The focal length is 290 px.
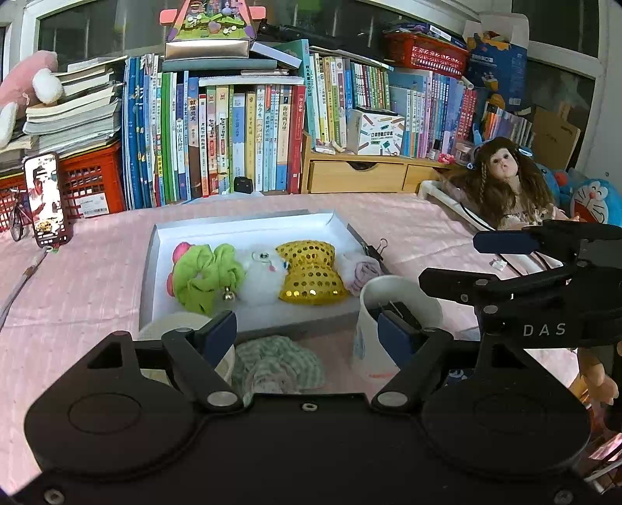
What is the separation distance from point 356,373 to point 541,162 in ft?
2.665

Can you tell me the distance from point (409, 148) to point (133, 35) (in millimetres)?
774

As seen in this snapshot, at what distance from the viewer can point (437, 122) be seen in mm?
643

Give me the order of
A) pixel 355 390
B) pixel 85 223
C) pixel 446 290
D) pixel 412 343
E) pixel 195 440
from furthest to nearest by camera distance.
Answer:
pixel 85 223 > pixel 355 390 > pixel 446 290 > pixel 412 343 > pixel 195 440

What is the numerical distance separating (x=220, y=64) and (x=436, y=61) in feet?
1.669

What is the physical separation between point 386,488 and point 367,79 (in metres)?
0.683

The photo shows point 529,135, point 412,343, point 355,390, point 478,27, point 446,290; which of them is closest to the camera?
point 412,343

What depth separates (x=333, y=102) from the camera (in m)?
0.574

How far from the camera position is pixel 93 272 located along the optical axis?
0.326m

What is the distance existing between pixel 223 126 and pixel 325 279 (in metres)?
0.363

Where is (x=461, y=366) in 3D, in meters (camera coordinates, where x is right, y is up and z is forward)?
(0.050, -0.040, 0.081)

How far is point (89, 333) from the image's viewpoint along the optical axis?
247 mm

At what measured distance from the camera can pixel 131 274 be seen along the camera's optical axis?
0.334m

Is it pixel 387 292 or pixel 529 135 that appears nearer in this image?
pixel 387 292

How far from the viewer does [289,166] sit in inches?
23.01

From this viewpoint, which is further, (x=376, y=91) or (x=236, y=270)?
(x=376, y=91)

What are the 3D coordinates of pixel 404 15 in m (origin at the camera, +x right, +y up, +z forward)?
(0.267, 0.646, 0.595)

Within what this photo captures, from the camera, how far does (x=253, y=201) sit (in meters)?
0.554

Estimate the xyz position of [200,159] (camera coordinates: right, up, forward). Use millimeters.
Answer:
(-210, 164, 514)

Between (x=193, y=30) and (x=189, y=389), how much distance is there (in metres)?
0.606

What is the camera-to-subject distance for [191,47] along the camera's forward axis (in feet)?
1.319

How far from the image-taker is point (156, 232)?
0.387 m

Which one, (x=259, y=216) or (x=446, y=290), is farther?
(x=259, y=216)
